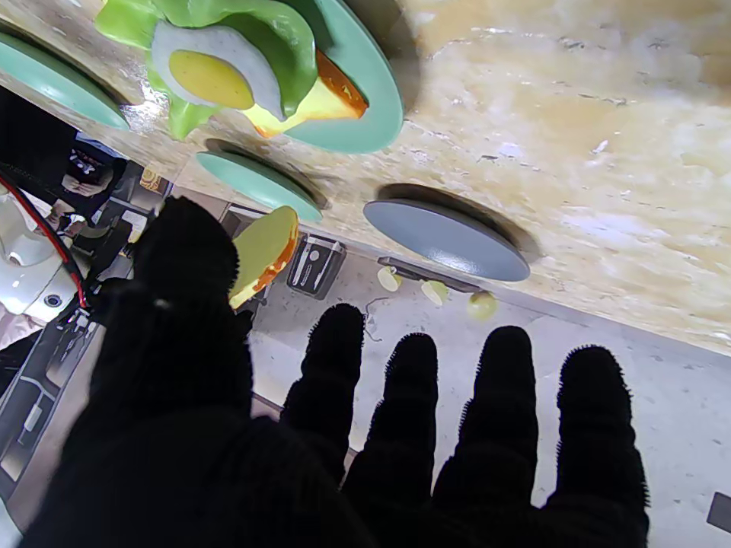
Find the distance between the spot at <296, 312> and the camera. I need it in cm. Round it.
76 centimeters

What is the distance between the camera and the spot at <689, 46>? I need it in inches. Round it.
6 inches

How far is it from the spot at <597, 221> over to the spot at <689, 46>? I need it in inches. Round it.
6 inches

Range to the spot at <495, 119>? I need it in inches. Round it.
9 inches

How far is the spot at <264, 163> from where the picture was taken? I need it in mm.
494 millimeters

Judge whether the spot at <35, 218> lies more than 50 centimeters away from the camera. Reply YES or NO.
NO

